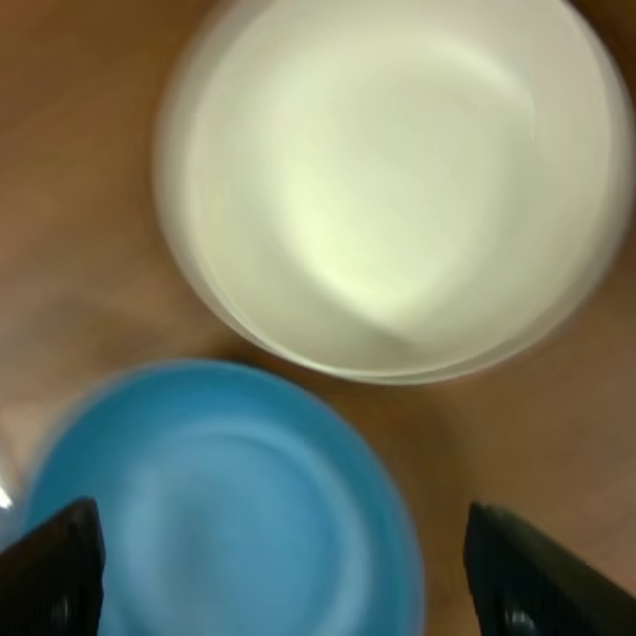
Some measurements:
Q: Where do I need to move, side to side and up and down, to be pointing at the light blue bowl near <262, 545> in cm? Tell me briefly.
A: Move the gripper 2.0 cm to the left and 16.6 cm down.
Q: how far away is the light blue bowl near <262, 545> from the camera in this shot
[cm] Tell me briefly.
A: Roughly 30.5 cm from the viewpoint.
